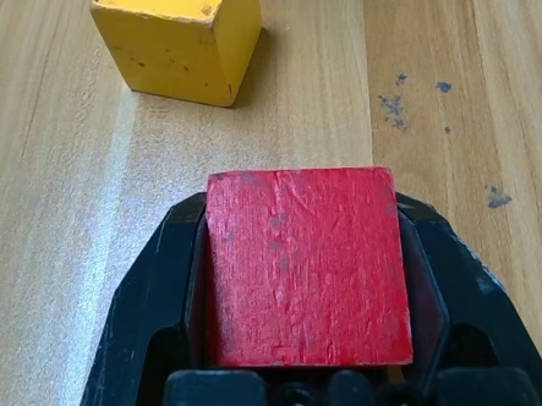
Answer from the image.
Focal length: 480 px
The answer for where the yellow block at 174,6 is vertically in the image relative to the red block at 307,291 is up.
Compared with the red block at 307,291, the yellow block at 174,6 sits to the left in the photo.
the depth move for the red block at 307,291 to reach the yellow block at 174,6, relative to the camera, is farther
